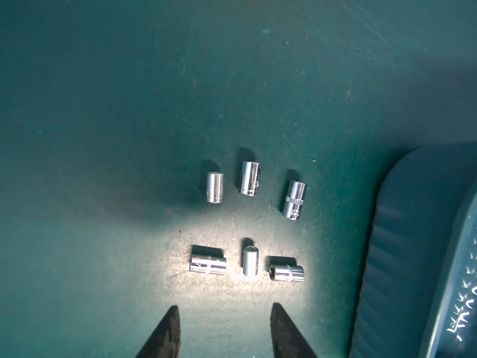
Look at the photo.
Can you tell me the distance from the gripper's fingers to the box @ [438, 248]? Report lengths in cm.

11.6 cm

